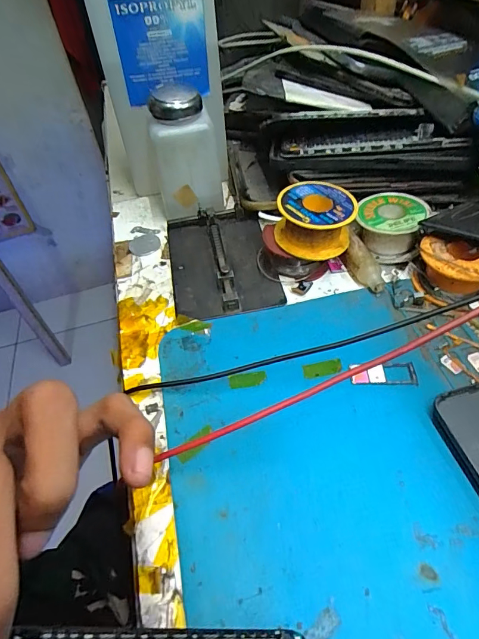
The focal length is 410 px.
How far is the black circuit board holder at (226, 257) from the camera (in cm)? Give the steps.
Endpoints: (174, 304), (281, 284)
Actual size: about 8.6 cm
Apparent size = sqrt((281 - 174)^2 + (304 - 284)^2) = 109 px
Depth = focal length * actual size / apparent size = 410 * 8.6 / 109 = 32.3 cm
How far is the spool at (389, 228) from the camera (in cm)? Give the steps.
Endpoints: (356, 215), (431, 214)
Actual size: about 5.7 cm
Apparent size = sqrt((431 - 356)^2 + (215 - 214)^2) = 75 px
Depth = focal length * actual size / apparent size = 410 * 5.7 / 75 = 31.2 cm
